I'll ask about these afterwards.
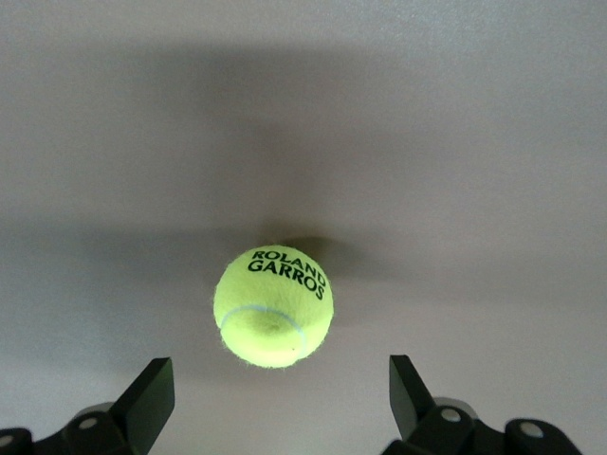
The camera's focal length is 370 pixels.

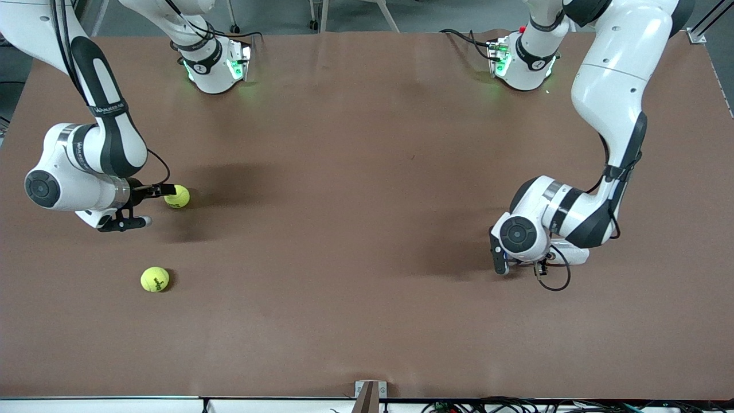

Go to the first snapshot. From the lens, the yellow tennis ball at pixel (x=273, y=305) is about 179 mm away.
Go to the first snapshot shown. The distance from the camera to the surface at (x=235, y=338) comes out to 187 mm.
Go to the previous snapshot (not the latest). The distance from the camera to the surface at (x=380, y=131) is 192 mm.
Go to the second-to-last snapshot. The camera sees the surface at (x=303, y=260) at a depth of 199 mm.
